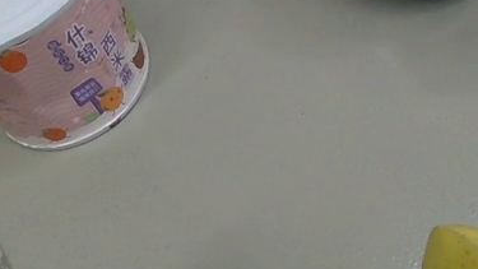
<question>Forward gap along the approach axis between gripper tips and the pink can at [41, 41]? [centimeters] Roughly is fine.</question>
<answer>8 cm</answer>
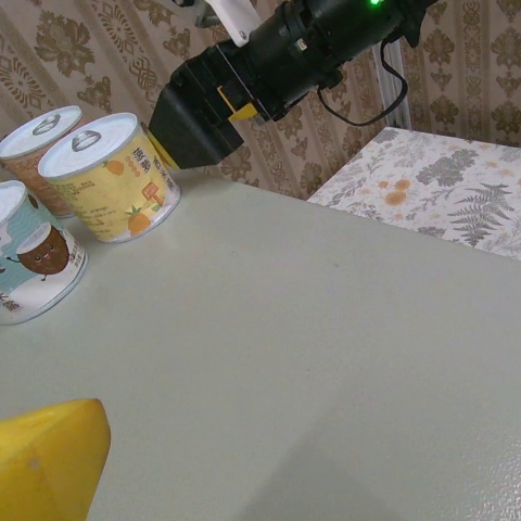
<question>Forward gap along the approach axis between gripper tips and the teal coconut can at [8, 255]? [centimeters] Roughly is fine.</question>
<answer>16 cm</answer>
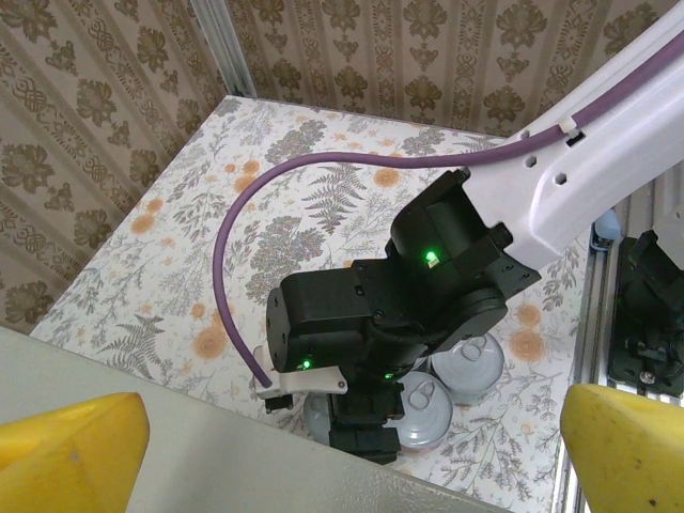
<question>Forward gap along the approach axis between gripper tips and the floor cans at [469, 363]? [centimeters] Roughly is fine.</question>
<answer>27 cm</answer>
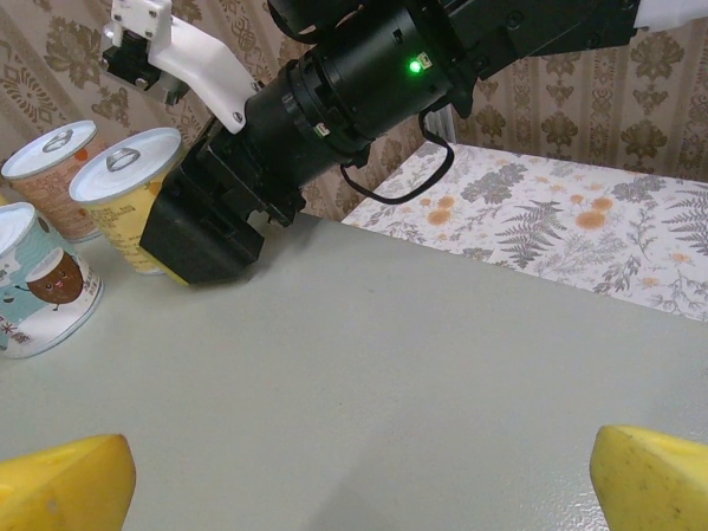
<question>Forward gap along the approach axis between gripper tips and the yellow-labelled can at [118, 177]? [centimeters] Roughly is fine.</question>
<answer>20 cm</answer>
